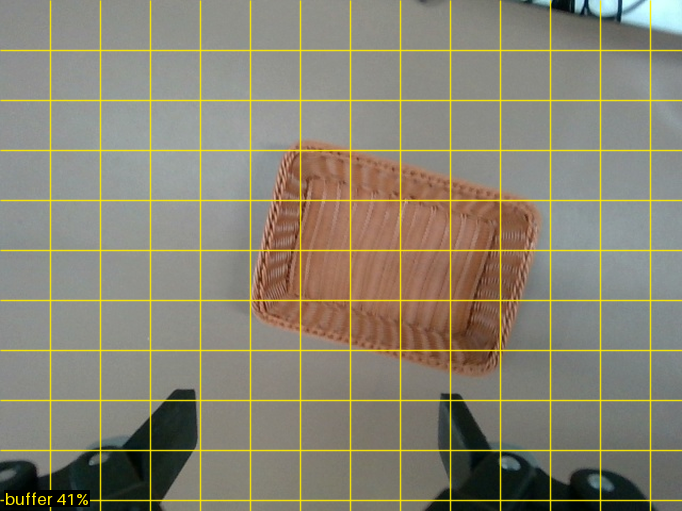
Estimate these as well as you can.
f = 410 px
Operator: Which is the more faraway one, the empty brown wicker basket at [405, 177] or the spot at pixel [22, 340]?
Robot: the spot at pixel [22, 340]
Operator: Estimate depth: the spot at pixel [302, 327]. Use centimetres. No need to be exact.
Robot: 54 centimeters
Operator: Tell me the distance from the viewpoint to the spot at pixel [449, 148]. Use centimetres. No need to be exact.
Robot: 58 centimeters
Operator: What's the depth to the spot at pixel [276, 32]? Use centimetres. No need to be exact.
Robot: 56 centimeters
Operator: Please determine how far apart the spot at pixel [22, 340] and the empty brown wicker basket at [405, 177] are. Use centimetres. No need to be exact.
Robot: 60 centimeters
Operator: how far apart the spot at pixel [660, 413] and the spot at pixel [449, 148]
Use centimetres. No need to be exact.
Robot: 52 centimeters
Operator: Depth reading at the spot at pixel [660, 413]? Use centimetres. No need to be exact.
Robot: 62 centimeters
